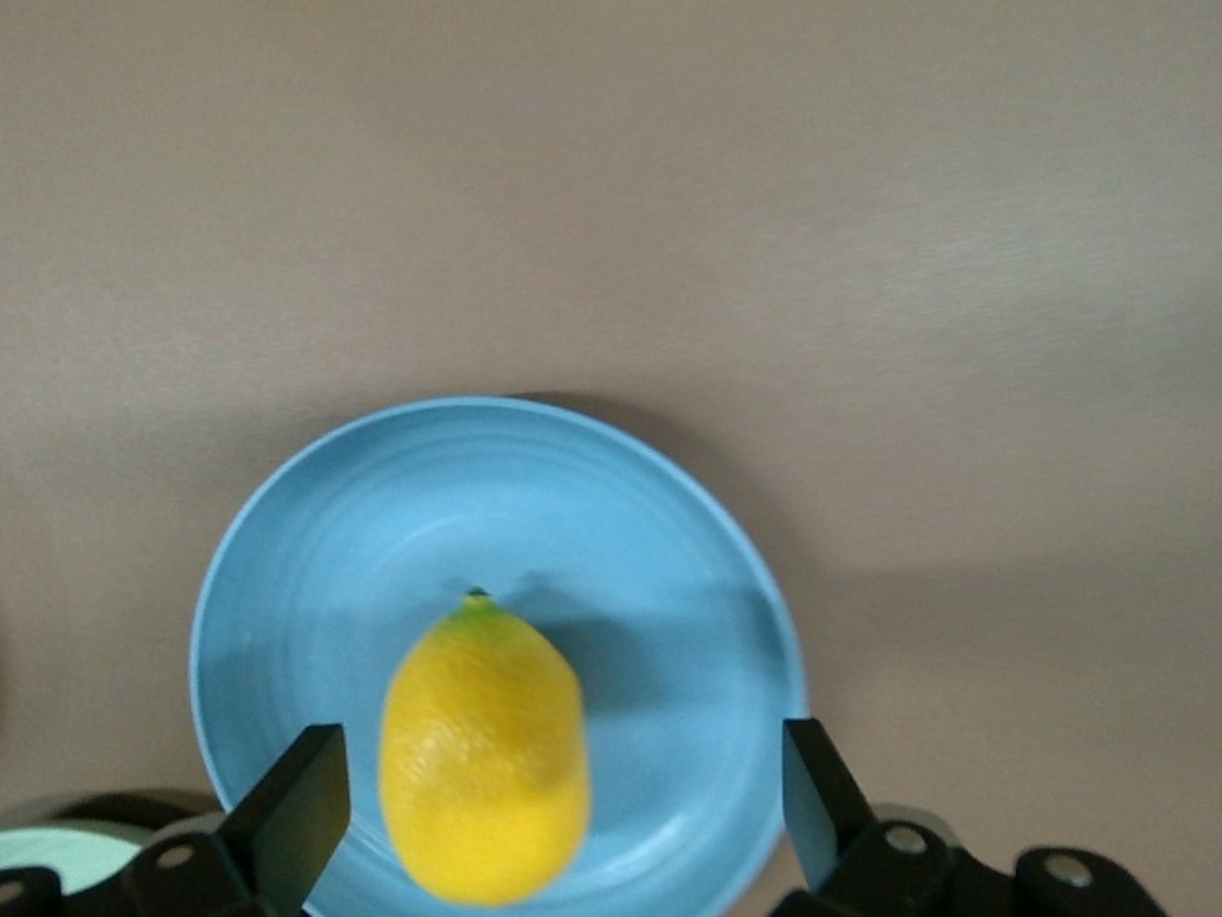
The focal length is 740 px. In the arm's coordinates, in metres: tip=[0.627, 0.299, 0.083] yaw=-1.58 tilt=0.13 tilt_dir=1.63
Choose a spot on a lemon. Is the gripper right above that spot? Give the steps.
Lemon: at (487, 751)
Where the gripper would land: (612, 612)
Offset right in the picture ≈ -0.027 m
Offset up in the picture ≈ -0.020 m
Picture right, in the arm's axes = (cos(yaw), sin(yaw)) = (cos(-1.58), sin(-1.58)) = (-0.009, -1.000)
Picture up, in the arm's axes = (-sin(yaw), cos(yaw)) = (1.000, -0.009)
Move = offset right × picture right + offset up × picture up = -0.027 × (-0.009, -1.000) + (-0.020) × (1.000, -0.009) = (-0.020, 0.027) m
Target = tip + move = (0.627, 0.299) + (-0.020, 0.027) = (0.607, 0.326) m
Distance to move = √((-0.020)² + 0.027²) = 0.034 m
Lined up (within 0.02 m)? 0.034 ≥ 0.02, so no
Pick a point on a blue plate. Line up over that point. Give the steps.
Blue plate: at (631, 554)
Where the gripper would land: (612, 612)
Offset right in the picture ≈ 0.006 m
Offset up in the picture ≈ 0.020 m
Picture right, in the arm's axes = (cos(yaw), sin(yaw)) = (cos(-1.58), sin(-1.58)) = (-0.009, -1.000)
Picture up, in the arm's axes = (-sin(yaw), cos(yaw)) = (1.000, -0.009)
Move = offset right × picture right + offset up × picture up = 0.006 × (-0.009, -1.000) + 0.020 × (1.000, -0.009) = (0.020, -0.006) m
Target = tip + move = (0.627, 0.299) + (0.020, -0.006) = (0.647, 0.293) m
Distance to move = √(0.020² + (-0.006)²) = 0.021 m
Lined up already (within 0.02 m)? 0.021 ≥ 0.02, so no
